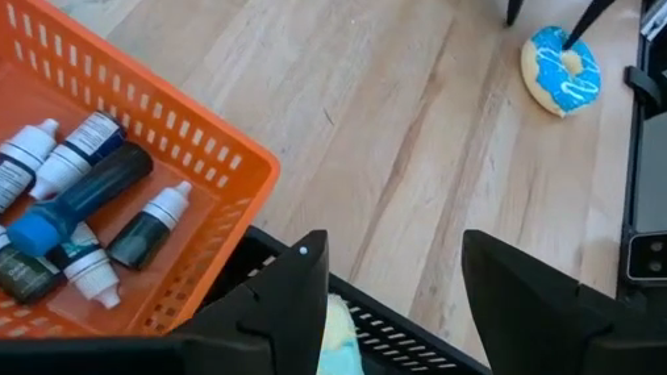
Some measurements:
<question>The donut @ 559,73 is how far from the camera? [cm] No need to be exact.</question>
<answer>36 cm</answer>
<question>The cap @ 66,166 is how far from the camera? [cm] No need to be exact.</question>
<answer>19 cm</answer>
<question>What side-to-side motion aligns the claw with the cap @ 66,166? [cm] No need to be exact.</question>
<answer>left 14 cm</answer>
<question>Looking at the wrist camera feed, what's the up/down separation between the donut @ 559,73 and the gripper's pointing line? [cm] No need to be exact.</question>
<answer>up 1 cm</answer>
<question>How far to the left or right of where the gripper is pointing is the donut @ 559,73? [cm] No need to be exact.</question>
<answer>right 17 cm</answer>
